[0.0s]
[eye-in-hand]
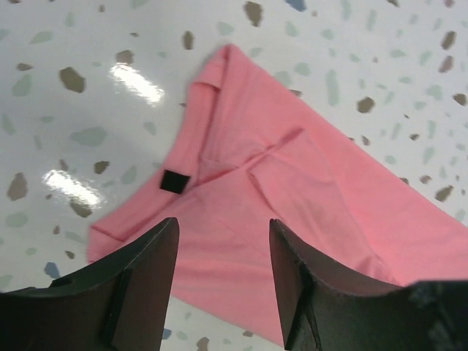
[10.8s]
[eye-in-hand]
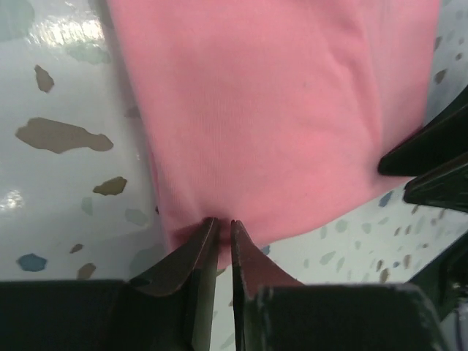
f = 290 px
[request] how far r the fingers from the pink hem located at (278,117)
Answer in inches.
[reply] 2.5
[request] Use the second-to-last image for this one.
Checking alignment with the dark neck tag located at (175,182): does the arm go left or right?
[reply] left
